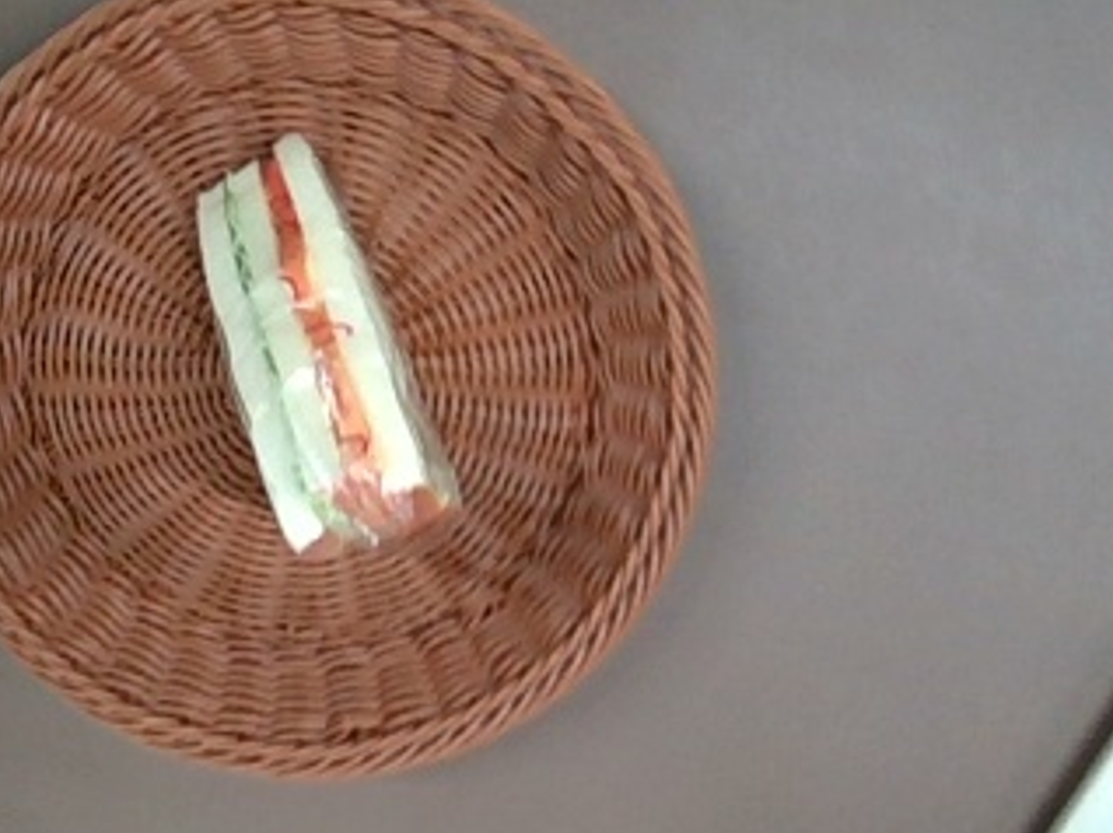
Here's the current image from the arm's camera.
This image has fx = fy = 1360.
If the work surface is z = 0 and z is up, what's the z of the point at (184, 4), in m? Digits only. 0.060
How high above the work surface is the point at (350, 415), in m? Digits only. 0.116
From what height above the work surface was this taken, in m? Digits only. 0.530
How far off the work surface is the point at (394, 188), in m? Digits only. 0.018
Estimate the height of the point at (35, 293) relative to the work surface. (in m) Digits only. 0.016
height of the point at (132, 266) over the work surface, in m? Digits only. 0.019
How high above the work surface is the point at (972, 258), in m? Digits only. 0.000
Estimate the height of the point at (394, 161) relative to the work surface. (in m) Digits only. 0.018
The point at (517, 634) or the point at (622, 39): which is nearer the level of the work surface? point at (622, 39)
